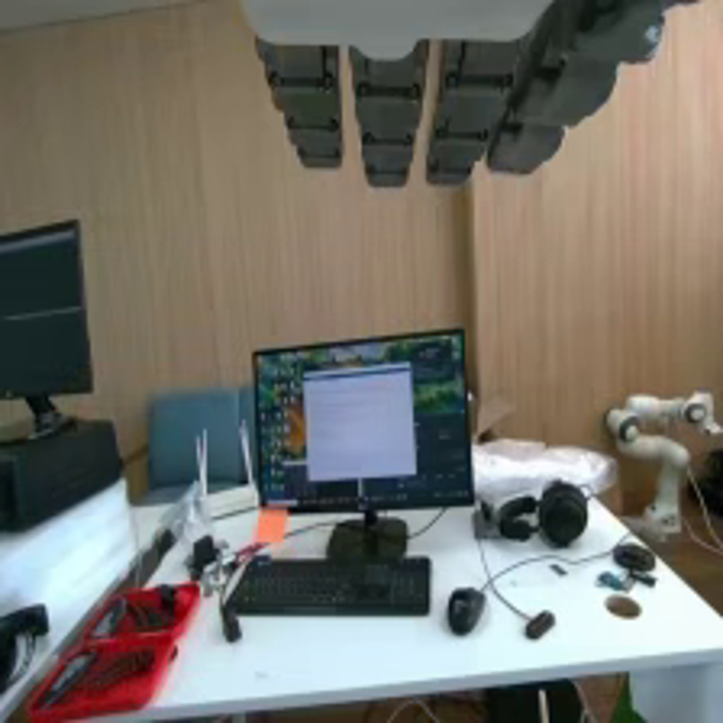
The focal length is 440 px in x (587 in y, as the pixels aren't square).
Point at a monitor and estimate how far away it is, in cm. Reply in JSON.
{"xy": [363, 424], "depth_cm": 108.6}
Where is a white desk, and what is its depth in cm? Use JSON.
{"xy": [346, 669], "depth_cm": 77.6}
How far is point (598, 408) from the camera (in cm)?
253.2
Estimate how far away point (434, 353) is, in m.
1.058
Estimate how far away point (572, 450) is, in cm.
120.7
